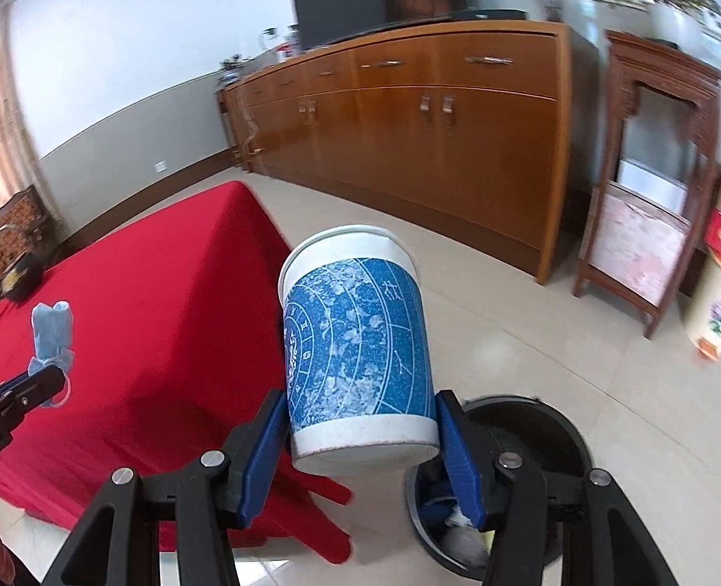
Is point x=141, y=240 more distant from the camera than 1.2 m? Answer yes or no.
No
Could you check which is nearer to the camera, the black trash bin near x=541, y=437 or the blue-and-white paper cup near x=356, y=350?
The blue-and-white paper cup
Point x=321, y=403 is how far from the camera?
0.097 m
